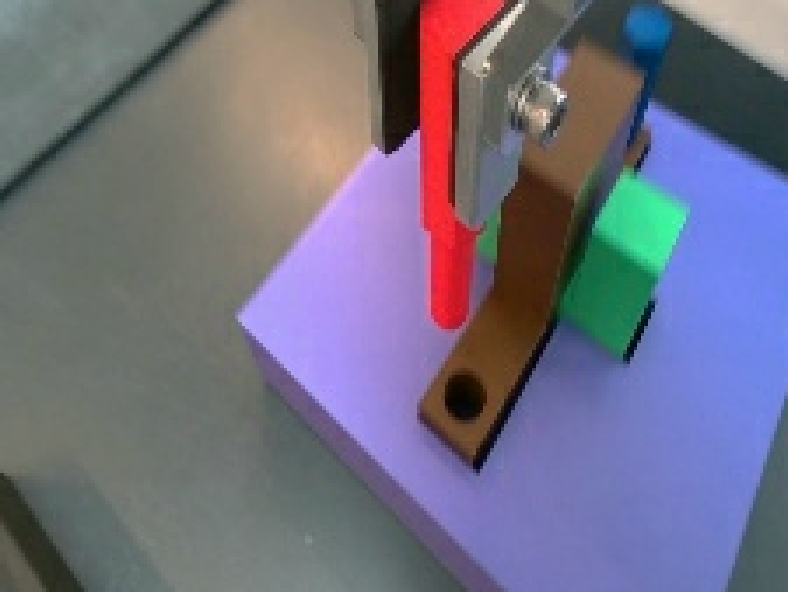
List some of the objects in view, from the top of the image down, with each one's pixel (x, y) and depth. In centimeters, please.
- brown bracket: [558, 194]; 20.4 cm
- green block: [488, 239]; 27.8 cm
- green block: [632, 243]; 22.0 cm

